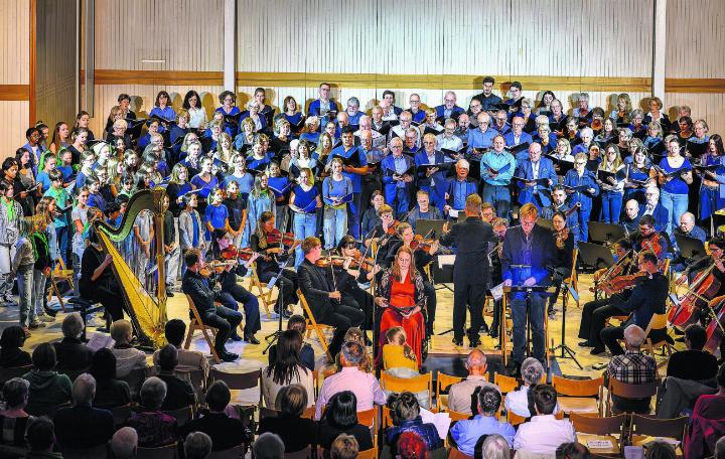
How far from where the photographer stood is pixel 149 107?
17.8 m

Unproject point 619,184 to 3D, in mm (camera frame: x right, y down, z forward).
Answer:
(3453, -601, 13320)

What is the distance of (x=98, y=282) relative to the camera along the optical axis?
9.31 m

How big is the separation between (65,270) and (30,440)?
6.31 meters

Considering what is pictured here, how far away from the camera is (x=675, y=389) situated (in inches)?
261

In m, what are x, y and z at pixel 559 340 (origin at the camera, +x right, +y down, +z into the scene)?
(1.98, 1.12, 9.96)

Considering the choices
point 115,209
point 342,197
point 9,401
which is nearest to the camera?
point 9,401

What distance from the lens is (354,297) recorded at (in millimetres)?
9453

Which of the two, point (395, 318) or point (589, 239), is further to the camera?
point (589, 239)

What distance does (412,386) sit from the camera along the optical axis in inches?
269

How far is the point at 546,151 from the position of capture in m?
13.8

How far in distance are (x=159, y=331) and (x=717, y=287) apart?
508 centimetres

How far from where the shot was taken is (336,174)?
498 inches

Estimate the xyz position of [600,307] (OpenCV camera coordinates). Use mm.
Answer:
(2272, 745, 9469)

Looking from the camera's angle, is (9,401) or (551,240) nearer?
(9,401)

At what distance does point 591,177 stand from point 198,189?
17.2 ft

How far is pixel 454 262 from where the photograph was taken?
31.6 feet

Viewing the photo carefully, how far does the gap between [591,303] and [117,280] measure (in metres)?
4.55

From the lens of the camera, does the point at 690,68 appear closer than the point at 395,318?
No

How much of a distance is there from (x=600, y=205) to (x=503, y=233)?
4127 mm

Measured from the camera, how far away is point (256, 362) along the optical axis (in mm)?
9125

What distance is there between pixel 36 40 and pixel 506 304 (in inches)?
378

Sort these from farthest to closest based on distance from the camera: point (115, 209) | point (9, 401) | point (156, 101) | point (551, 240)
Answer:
point (156, 101) > point (115, 209) > point (551, 240) > point (9, 401)
